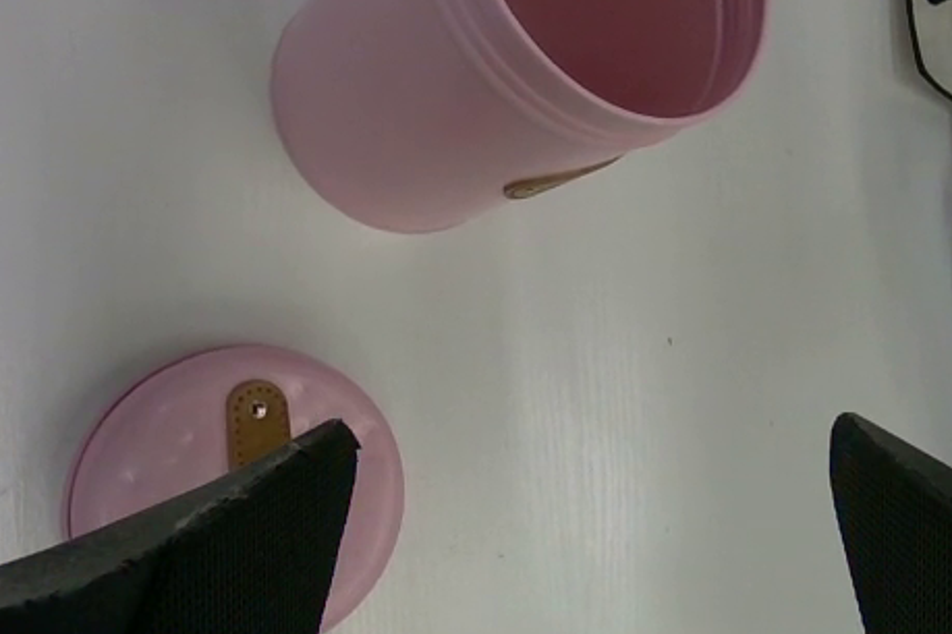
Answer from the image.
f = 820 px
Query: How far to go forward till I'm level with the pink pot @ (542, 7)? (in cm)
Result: ~21.9 centimeters
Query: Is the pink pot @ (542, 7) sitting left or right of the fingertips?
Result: Left
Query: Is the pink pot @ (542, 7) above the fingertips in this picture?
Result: Yes
